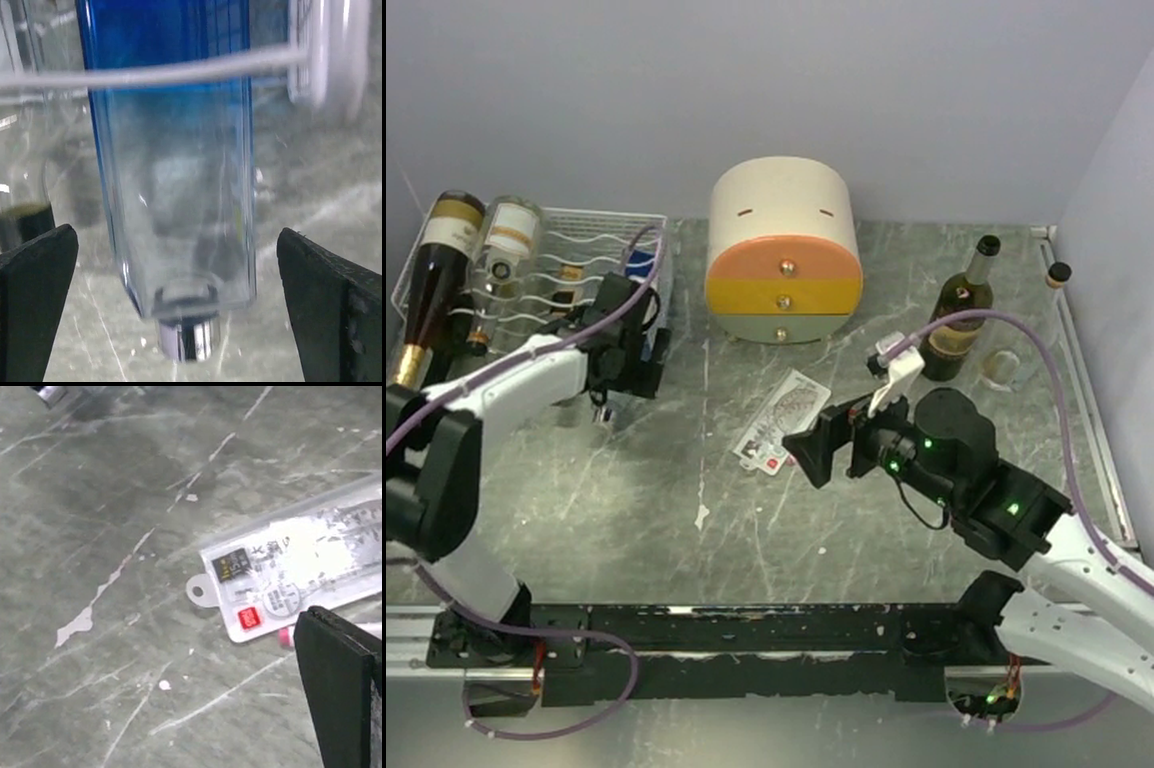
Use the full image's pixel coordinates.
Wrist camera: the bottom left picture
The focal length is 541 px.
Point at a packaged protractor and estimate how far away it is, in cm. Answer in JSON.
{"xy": [345, 547], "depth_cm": 36.4}
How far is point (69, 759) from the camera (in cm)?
36.4
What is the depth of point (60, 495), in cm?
45.1
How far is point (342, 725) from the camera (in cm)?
11.2
